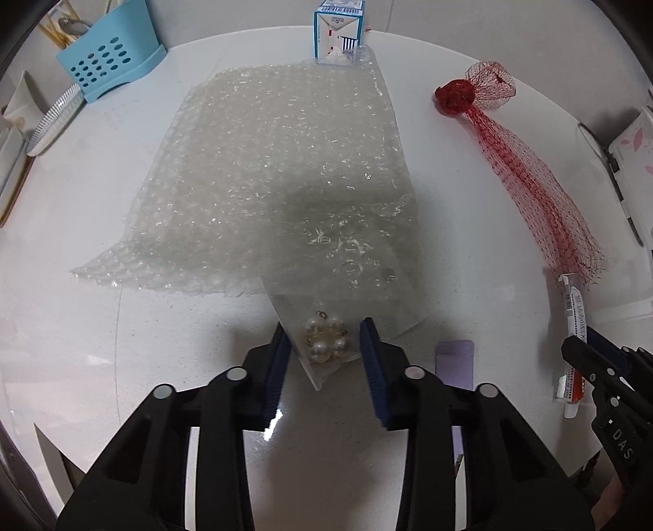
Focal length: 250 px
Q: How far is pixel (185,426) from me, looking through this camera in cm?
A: around 6.2 cm
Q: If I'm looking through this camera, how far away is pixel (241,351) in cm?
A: around 12.7 cm
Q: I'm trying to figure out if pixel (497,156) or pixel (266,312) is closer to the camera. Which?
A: pixel (266,312)
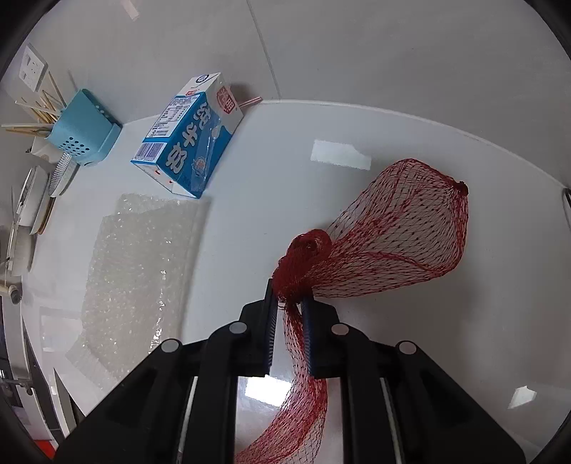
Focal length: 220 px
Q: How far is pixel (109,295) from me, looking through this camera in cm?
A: around 18.5 cm
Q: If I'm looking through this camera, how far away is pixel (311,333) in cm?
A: around 7.8 cm
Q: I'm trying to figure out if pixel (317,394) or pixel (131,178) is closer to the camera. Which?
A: pixel (317,394)
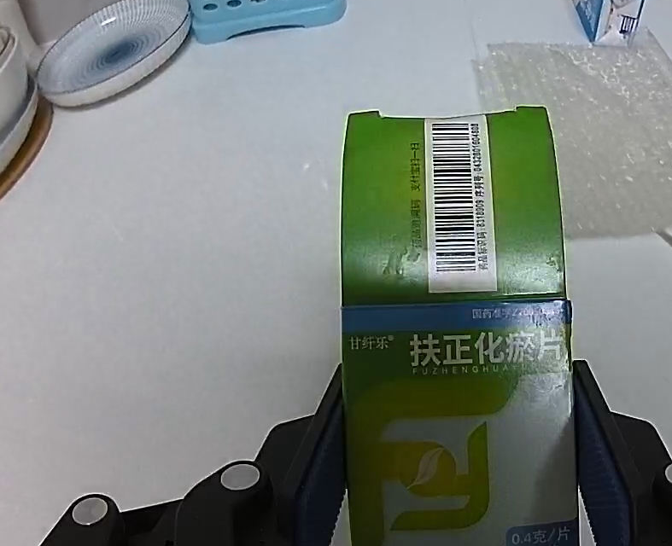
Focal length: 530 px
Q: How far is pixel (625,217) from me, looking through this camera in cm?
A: around 30.6 cm
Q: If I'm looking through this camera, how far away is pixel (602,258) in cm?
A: around 29.4 cm
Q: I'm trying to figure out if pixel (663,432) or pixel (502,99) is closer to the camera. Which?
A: pixel (663,432)
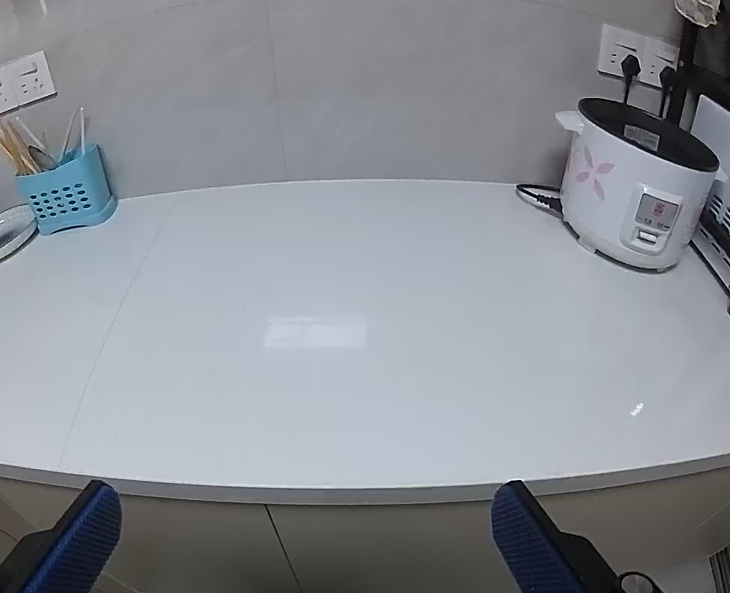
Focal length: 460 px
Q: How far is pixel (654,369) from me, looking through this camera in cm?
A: around 48.2 cm
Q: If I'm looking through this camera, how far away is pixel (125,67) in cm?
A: around 61.0 cm
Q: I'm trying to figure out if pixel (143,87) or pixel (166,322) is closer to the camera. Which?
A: pixel (166,322)
